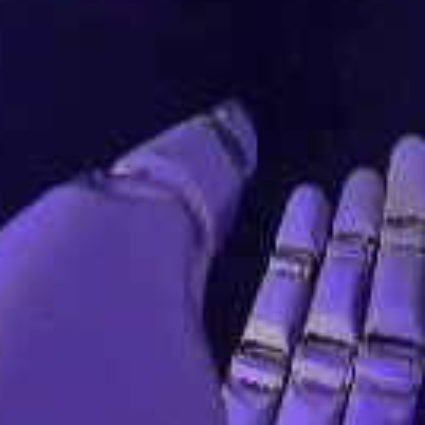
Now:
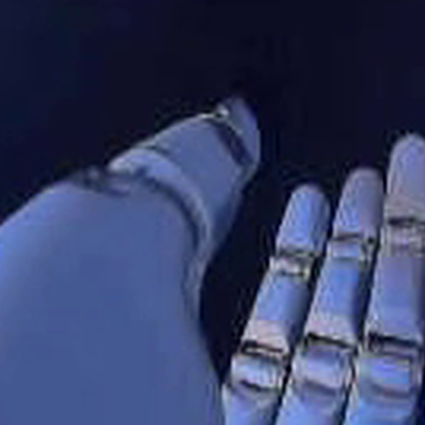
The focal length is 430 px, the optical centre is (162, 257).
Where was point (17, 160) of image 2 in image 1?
[21, 157]
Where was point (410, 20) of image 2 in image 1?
[409, 21]
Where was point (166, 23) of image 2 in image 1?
[168, 22]
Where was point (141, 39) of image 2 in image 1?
[143, 38]
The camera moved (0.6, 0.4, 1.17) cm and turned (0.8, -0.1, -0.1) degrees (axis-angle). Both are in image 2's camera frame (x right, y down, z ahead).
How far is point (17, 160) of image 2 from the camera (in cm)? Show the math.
Match in image 1: (21, 157)
Lens distortion: too large to triangulate
Estimated depth ≈ 70.9 cm
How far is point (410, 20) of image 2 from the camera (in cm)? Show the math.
Match in image 1: (409, 21)
Lens distortion: too large to triangulate
Estimated depth ≈ 51.0 cm
